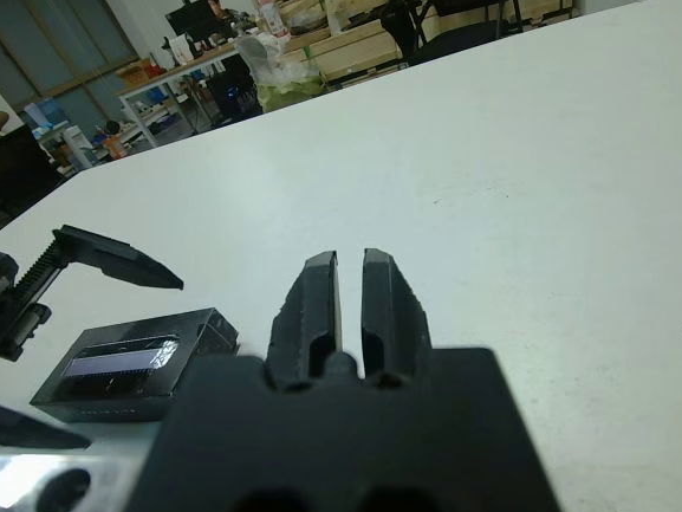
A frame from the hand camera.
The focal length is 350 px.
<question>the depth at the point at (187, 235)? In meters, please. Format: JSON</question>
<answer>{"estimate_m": 0.373}</answer>
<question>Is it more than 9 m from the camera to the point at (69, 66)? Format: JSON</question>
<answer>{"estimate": false}</answer>
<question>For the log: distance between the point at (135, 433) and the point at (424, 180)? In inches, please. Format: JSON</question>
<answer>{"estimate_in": 10.4}</answer>
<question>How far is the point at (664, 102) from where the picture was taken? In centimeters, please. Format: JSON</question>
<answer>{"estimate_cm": 26.2}</answer>
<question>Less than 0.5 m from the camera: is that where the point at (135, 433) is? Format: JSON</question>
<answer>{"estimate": true}</answer>
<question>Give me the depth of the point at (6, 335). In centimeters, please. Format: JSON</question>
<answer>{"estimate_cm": 18.8}</answer>
